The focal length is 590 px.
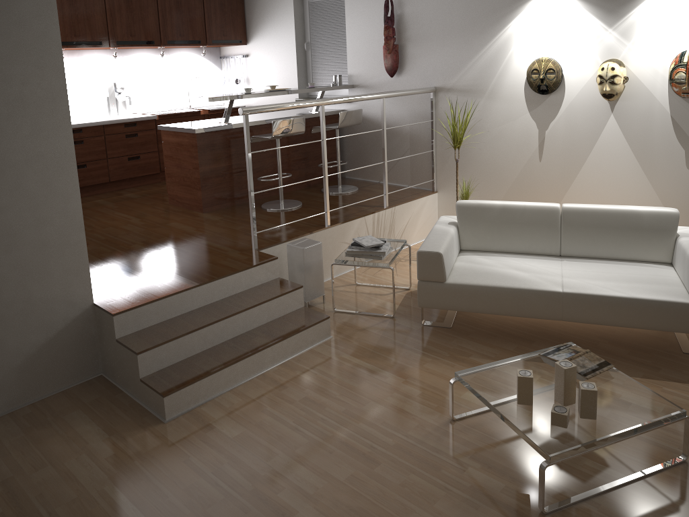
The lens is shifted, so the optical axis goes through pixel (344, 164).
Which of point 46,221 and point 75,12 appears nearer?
point 46,221

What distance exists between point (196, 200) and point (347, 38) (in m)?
2.42

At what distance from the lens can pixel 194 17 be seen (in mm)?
7104

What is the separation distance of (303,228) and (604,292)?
2.32 metres

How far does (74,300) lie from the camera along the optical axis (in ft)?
11.1

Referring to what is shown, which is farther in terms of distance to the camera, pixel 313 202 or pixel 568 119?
pixel 313 202

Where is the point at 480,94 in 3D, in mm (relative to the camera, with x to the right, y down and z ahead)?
(1257, -642, 5437)

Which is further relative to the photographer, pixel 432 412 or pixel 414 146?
pixel 414 146

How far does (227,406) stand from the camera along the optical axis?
3164 millimetres

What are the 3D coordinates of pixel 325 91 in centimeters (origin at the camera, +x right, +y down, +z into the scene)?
(-23, -86, 704)

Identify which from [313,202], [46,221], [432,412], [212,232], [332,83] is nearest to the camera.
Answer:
[432,412]

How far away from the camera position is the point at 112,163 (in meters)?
6.54

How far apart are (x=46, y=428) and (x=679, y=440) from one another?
310cm

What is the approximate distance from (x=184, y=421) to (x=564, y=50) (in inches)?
154

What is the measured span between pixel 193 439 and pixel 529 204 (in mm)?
2657

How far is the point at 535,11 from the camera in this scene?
4.95 meters

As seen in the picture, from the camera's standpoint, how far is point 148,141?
683 cm

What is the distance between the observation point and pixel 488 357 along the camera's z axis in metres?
3.56

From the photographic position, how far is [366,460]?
2689 mm

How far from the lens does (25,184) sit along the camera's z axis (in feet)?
10.3

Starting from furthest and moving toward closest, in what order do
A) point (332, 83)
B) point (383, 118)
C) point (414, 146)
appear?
point (332, 83) → point (414, 146) → point (383, 118)

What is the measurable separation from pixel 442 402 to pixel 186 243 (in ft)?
7.76

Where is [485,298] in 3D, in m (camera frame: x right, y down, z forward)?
(0.88, 0.84, 3.69)
